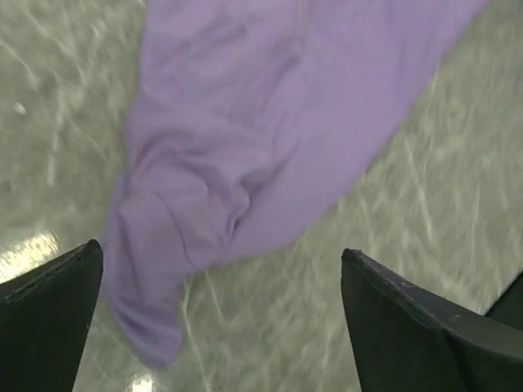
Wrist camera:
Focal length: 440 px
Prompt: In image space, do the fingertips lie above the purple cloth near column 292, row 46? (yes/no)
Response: no

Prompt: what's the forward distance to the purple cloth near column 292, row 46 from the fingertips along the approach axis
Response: 33.4 cm

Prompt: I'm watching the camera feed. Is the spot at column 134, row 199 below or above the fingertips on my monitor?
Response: above

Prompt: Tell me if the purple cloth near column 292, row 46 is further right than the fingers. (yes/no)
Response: yes

